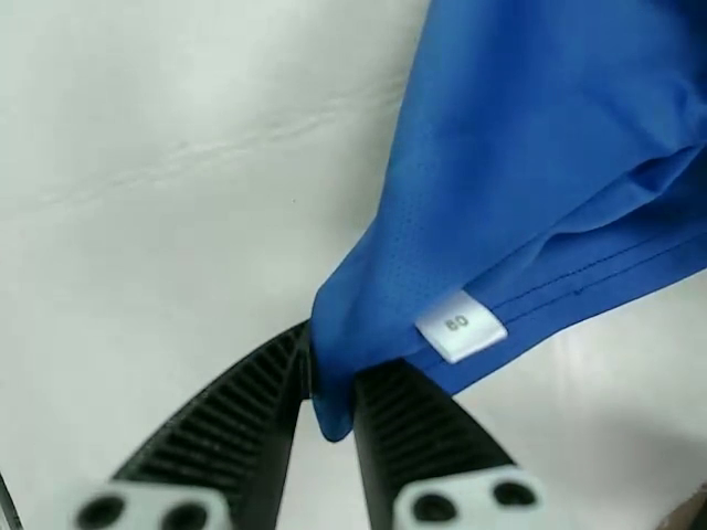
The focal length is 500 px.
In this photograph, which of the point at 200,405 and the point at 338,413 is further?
the point at 338,413

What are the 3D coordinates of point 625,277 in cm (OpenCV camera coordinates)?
(10.7, 0.5, 19.6)

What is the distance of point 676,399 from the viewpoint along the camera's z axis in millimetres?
226

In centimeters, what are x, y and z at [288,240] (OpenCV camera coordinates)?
(-3.4, -1.3, 26.4)

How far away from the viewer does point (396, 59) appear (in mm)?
229

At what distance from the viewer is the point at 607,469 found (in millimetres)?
242

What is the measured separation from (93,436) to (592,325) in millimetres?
315

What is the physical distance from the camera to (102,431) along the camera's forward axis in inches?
13.06

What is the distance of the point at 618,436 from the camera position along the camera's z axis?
237mm

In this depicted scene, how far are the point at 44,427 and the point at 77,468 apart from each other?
37 mm

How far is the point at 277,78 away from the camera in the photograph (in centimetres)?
24.7

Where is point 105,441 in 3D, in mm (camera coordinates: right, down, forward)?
(-164, 117, 333)

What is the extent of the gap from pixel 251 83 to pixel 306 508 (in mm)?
241

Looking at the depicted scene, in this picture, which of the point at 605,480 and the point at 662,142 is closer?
the point at 662,142

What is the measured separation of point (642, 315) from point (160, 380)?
0.27 m

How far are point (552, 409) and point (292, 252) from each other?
15.2 centimetres

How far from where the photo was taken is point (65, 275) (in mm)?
313

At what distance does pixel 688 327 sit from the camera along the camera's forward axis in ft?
0.72

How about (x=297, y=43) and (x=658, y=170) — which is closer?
(x=658, y=170)

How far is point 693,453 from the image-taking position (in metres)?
0.23

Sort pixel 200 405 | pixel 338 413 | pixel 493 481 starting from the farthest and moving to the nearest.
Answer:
pixel 338 413, pixel 200 405, pixel 493 481

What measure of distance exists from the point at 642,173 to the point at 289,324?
18.0cm

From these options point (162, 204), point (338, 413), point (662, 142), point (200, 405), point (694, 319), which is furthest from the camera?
point (162, 204)
